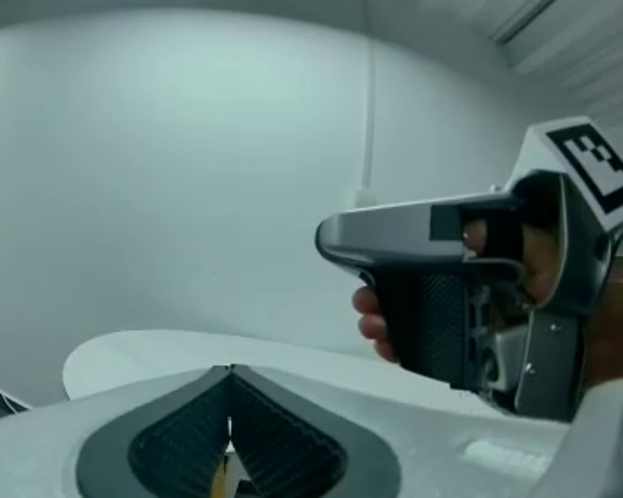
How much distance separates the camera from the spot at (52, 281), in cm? roughly 76.7 cm
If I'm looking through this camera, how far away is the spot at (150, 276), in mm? roughly 869 mm
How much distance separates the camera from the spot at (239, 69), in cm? roughly 95.0 cm
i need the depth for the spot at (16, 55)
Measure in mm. roughly 649 mm
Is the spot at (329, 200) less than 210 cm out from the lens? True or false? true
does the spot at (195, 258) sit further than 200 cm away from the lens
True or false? false
